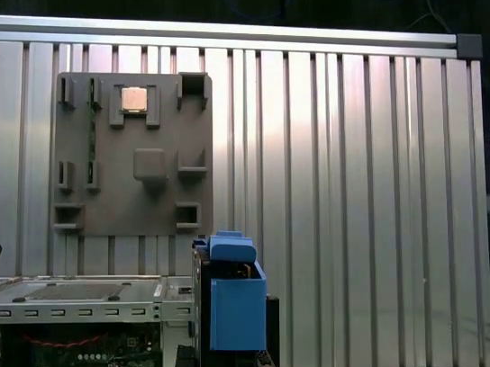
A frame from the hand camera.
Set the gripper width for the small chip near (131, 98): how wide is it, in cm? 3.2 cm
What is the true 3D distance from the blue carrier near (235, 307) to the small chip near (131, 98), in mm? 390 mm
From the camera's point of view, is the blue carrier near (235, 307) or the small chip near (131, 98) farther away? The small chip
